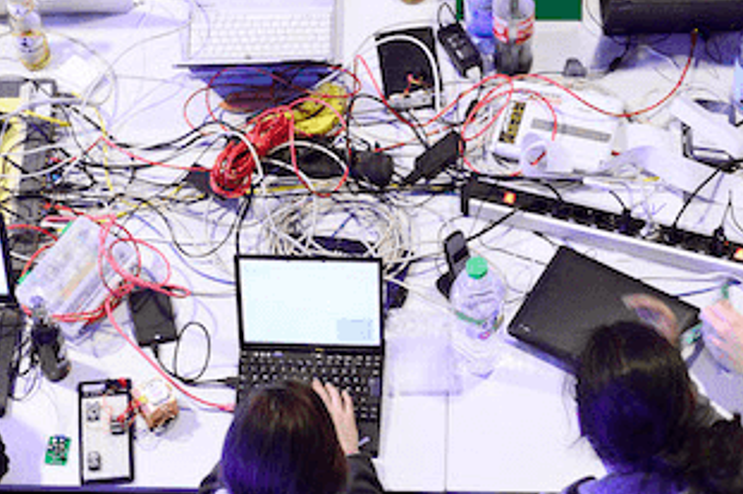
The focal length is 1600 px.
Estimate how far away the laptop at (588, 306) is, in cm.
296.5
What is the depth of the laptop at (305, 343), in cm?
293.0
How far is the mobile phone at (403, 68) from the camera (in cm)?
335.5
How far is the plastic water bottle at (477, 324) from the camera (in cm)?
296.3
